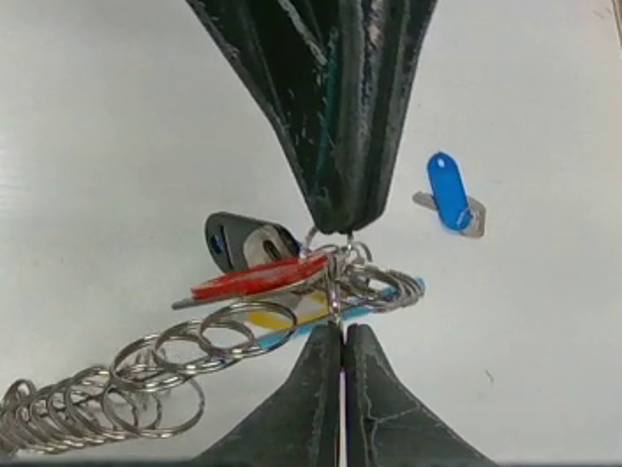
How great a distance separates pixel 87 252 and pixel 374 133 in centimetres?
20.7

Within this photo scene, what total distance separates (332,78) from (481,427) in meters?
0.31

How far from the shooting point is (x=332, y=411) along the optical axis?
9.6 centimetres

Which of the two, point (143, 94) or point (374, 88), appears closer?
point (374, 88)

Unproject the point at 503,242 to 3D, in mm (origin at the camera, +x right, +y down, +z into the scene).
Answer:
(120, 6, 424)

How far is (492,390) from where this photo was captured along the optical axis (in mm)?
398

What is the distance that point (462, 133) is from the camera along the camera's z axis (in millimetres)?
426

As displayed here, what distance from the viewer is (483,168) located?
1.405 ft

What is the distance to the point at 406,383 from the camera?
37.3cm

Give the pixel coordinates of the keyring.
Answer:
(351, 286)

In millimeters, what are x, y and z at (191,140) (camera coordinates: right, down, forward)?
(-58, -46, 344)

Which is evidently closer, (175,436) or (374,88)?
(374,88)

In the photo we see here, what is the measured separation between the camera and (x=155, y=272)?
32.3cm

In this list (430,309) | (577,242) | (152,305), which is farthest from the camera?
(577,242)

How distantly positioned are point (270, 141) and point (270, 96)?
0.21 m

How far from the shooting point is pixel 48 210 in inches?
12.15

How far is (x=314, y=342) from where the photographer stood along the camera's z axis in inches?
5.15

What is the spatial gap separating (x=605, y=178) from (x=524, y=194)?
83mm
